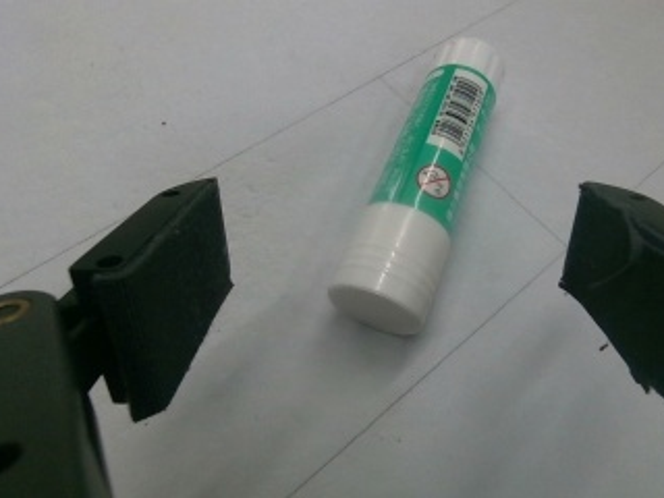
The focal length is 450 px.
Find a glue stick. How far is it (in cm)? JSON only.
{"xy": [391, 270], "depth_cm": 10.9}
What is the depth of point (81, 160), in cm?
14.8
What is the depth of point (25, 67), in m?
0.165
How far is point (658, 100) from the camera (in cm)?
17.2
